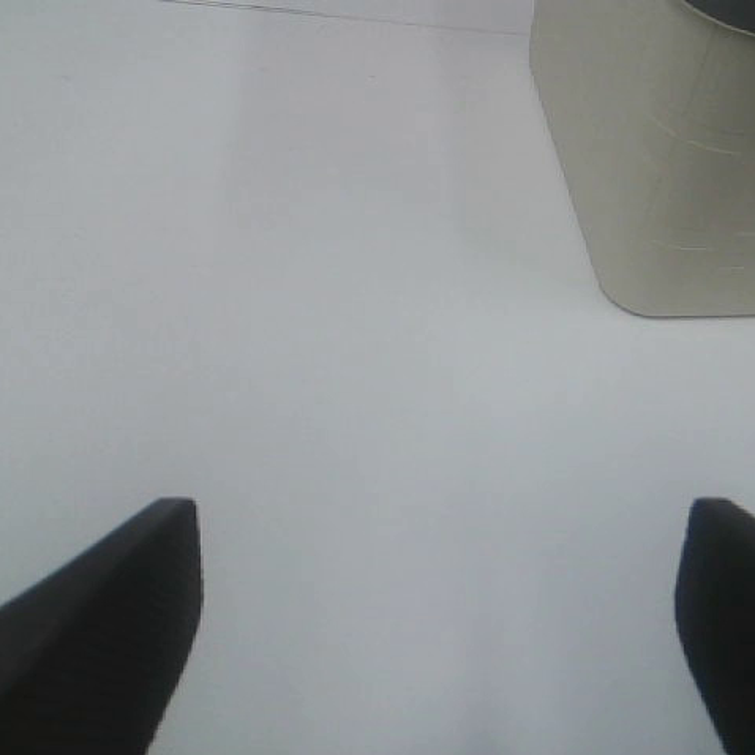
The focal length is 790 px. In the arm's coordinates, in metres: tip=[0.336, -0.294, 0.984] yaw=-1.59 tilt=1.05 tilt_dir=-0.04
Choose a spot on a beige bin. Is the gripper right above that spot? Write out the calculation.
Beige bin: pixel (751, 146)
Spot straight below the gripper: below the picture
Offset right in the picture ~ 0.160 m
Offset up in the picture ~ 0.265 m
Picture right, in the arm's axes = (cos(yaw), sin(yaw)) = (cos(-1.59), sin(-1.59)) = (-0.019, -1.000)
Picture up, in the arm's axes = (-sin(yaw), cos(yaw)) = (1.000, -0.019)
Move = offset right * picture right + offset up * picture up = 0.160 * (-0.019, -1.000) + 0.265 * (1.000, -0.019) = (0.262, -0.165) m
Target = tip + move = (0.336, -0.294) + (0.262, -0.165) = (0.598, -0.459) m
Length of the move = sqrt(0.262**2 + (-0.165)**2) = 0.310 m
Lined up (within 0.02 m)? 0.310 >= 0.02, so no
